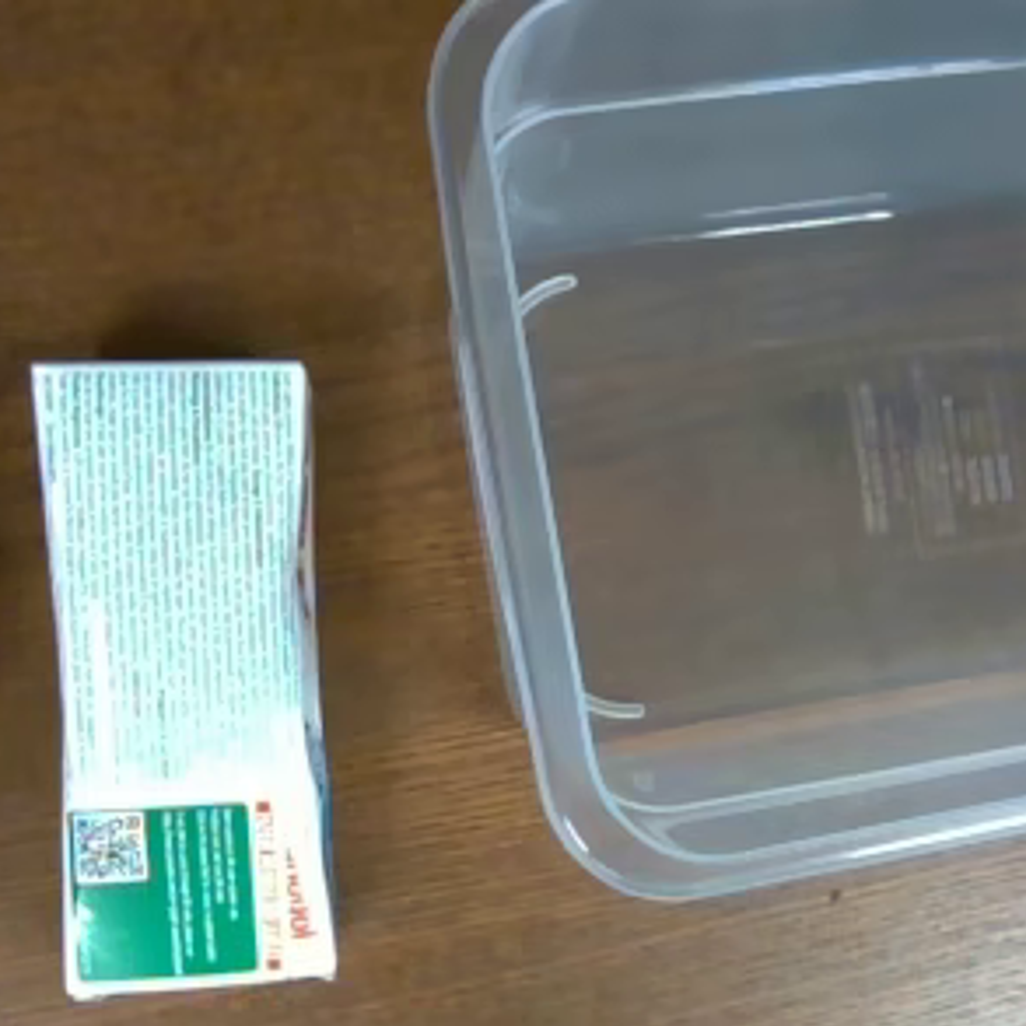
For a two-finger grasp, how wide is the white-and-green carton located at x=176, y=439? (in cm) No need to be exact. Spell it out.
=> five centimetres
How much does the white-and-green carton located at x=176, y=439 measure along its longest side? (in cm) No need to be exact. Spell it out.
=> twelve centimetres
